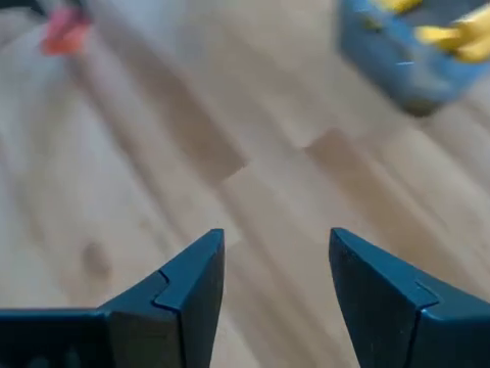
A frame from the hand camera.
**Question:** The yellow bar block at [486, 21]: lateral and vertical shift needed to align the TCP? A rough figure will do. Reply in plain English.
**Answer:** Adjust 195 millimeters right and 88 millimeters up.

